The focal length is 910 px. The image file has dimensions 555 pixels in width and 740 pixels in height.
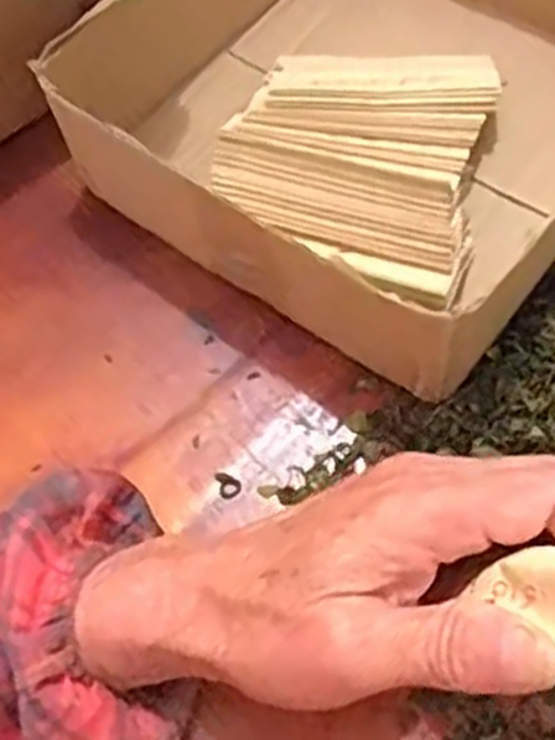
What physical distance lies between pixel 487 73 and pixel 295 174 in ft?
0.361

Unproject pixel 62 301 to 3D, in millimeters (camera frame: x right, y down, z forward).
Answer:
(-101, -32, 432)

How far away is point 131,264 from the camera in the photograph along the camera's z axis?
0.436m

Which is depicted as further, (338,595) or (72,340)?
(72,340)

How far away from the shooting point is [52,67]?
0.391 m

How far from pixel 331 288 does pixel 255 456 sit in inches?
3.37

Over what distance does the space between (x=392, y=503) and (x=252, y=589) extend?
51mm

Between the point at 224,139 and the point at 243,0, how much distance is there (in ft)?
0.331

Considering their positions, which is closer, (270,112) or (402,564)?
(402,564)

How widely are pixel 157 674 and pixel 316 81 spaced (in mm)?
275

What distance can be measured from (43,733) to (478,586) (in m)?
0.141

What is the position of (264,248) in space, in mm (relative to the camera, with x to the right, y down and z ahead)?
(-5, -49, 364)

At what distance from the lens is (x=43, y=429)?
0.405m

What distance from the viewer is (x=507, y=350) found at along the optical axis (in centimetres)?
37.9

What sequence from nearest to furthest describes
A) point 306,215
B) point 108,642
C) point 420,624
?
point 420,624, point 108,642, point 306,215

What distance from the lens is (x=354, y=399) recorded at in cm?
39.6

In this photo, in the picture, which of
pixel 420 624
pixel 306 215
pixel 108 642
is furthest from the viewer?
pixel 306 215

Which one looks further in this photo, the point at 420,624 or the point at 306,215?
the point at 306,215

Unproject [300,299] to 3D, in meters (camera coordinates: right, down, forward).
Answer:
(0.010, -0.030, 0.378)

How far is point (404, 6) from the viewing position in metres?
0.475

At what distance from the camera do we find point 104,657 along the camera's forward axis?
0.301 m

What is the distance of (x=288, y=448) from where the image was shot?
390 mm

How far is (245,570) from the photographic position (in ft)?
0.965
